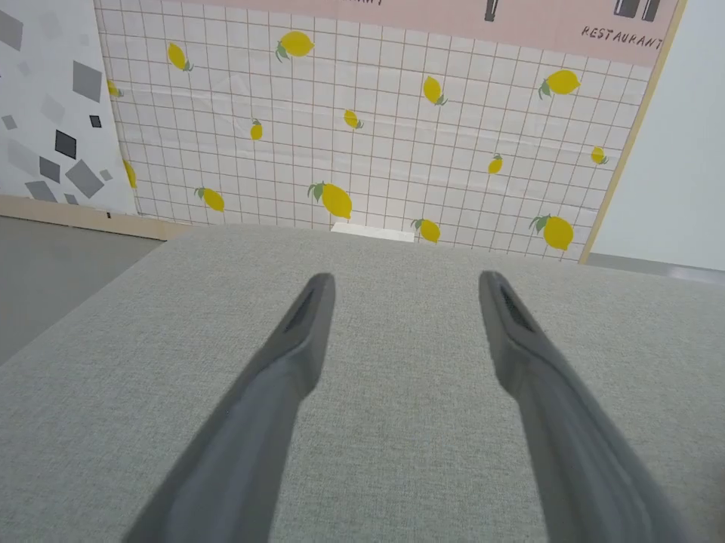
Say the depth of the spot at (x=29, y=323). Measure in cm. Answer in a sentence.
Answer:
In this image, the depth of the spot at (x=29, y=323) is roughly 82.9 cm.
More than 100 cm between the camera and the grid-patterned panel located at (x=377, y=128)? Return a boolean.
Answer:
False
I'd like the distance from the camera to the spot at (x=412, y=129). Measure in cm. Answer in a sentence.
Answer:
Along the camera's viewing axis, the spot at (x=412, y=129) is 84.4 cm out.
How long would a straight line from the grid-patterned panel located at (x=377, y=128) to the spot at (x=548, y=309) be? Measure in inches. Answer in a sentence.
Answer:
Between the grid-patterned panel located at (x=377, y=128) and the spot at (x=548, y=309), the distance is 25.7 in.
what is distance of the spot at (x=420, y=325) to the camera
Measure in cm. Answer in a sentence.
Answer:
The spot at (x=420, y=325) is at a depth of 31.0 cm.
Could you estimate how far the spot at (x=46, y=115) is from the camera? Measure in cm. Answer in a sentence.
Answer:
The spot at (x=46, y=115) lies at roughly 96.1 cm from the camera.
